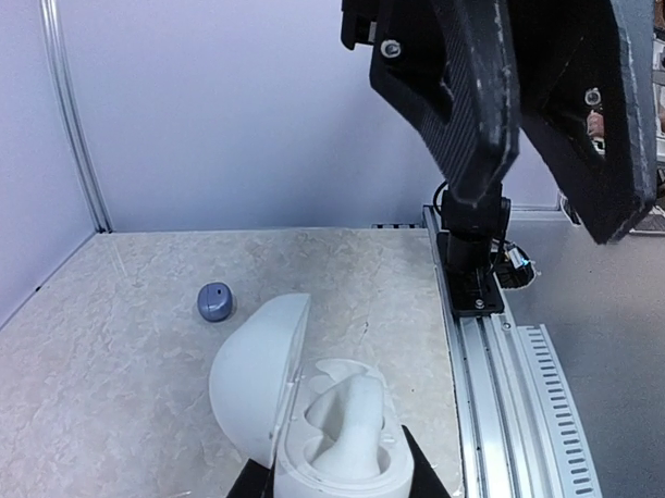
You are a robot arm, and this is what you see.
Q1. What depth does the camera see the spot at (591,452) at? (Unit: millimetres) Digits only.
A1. 270

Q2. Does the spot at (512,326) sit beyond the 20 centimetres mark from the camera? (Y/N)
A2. Y

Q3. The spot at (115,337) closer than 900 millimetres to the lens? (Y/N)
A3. Y

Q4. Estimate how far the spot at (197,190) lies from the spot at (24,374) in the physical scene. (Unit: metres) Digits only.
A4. 0.493

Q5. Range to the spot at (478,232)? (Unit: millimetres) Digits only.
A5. 470

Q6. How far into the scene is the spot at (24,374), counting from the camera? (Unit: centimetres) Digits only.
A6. 39.9

